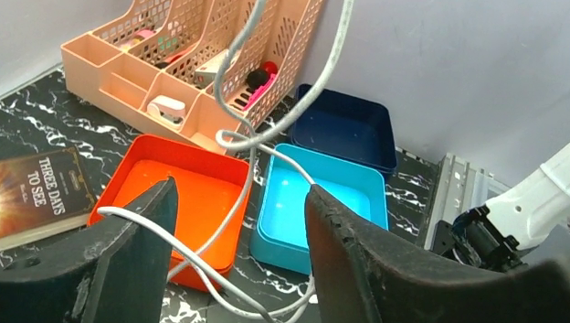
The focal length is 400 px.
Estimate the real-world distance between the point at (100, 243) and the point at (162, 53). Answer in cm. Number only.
74.8

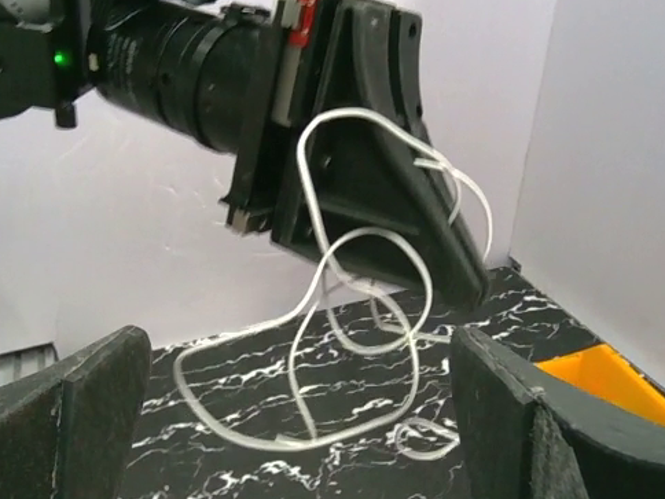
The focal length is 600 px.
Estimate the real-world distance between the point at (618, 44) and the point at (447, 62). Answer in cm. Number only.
21.7

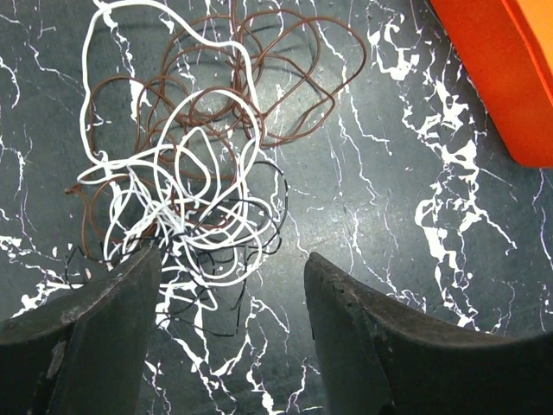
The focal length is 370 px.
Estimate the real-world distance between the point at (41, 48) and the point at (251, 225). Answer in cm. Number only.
19.1

